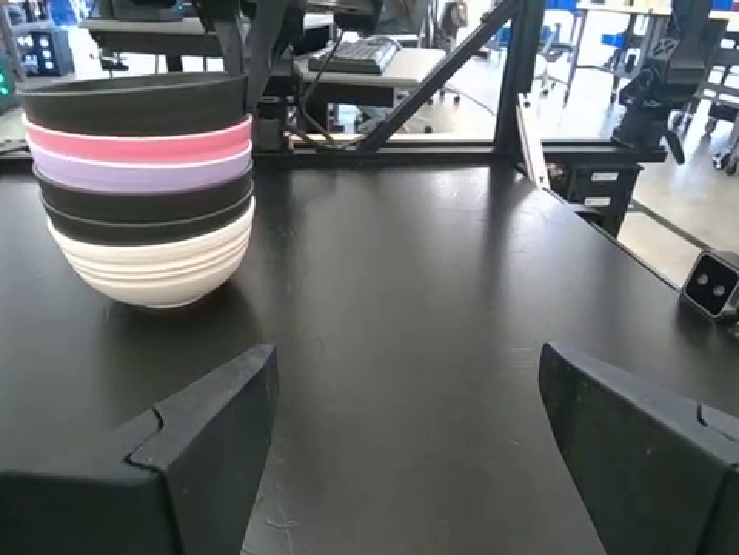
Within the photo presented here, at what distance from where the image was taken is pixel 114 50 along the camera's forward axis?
1.140 metres

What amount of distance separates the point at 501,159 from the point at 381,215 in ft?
0.995

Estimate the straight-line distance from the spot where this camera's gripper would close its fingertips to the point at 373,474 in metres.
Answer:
0.177

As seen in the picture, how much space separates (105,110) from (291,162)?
441mm

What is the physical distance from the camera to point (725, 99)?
4129mm

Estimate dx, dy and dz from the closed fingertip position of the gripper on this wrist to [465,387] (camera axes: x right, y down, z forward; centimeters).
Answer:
(5.3, 5.2, 21.7)

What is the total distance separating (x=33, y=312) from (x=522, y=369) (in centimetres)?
37.3

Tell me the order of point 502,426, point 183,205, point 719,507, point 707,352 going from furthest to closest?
point 707,352
point 183,205
point 502,426
point 719,507

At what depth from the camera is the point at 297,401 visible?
0.310 meters

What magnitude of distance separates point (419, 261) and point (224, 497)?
0.411 m

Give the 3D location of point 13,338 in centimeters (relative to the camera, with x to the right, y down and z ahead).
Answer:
(-25.8, 4.4, 35.6)

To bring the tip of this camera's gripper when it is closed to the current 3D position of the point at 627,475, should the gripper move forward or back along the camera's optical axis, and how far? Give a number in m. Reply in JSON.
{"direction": "back", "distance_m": 0.032}

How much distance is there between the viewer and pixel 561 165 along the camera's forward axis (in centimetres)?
80.4

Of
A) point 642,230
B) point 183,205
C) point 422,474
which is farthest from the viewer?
point 642,230

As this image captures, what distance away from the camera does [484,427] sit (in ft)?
0.970

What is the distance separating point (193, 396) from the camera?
0.255ft

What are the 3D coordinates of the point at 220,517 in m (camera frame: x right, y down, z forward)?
(-0.022, 0.036, 0.074)

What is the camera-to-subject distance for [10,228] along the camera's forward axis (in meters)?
0.508

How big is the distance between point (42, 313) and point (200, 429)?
1.285 ft

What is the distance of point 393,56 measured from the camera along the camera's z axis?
1.298m

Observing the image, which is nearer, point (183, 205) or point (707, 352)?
point (183, 205)

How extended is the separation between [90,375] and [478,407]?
0.253 meters

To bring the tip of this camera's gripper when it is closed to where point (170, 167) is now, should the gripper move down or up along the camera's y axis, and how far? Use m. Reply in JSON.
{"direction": "up", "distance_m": 0.089}

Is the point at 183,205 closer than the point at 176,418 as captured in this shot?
No

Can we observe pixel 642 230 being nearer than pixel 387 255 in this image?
No

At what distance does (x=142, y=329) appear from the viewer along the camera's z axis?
370mm

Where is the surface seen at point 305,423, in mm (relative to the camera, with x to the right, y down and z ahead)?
(-38, 87, 295)
